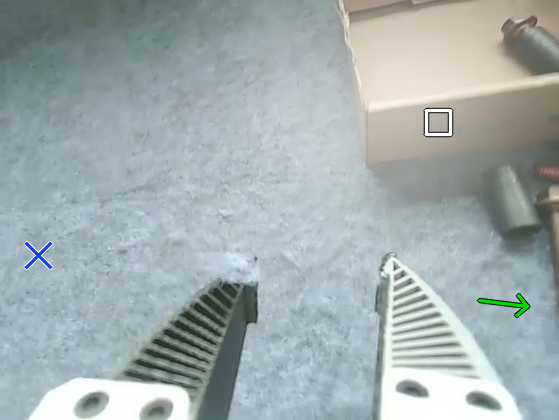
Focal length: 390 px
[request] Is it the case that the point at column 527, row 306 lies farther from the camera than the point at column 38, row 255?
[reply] Nope
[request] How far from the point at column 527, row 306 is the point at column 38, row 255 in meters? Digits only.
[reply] 0.271
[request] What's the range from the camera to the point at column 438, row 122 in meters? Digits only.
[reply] 0.194
